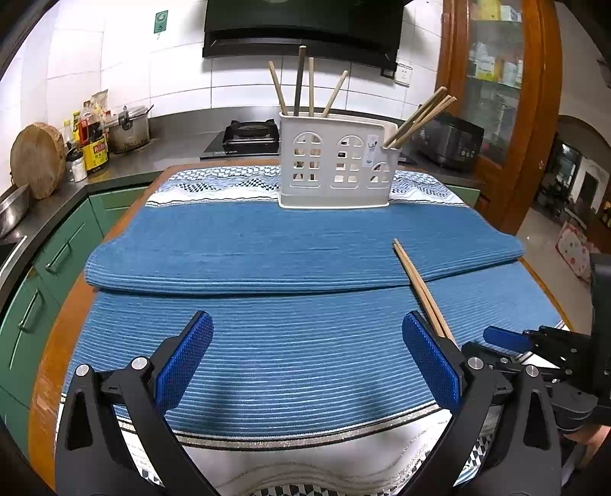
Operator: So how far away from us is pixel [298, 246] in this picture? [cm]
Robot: I'd say 29.0 centimetres.
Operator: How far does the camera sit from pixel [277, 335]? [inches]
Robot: 7.8 inches, roughly.
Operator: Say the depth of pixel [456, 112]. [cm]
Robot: That's 91.4 centimetres.
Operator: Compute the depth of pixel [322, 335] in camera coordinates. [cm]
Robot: Around 20.2 centimetres.
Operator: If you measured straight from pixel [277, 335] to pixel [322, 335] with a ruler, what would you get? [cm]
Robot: Just about 4.1 centimetres.
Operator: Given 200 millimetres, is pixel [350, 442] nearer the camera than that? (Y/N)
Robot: Y
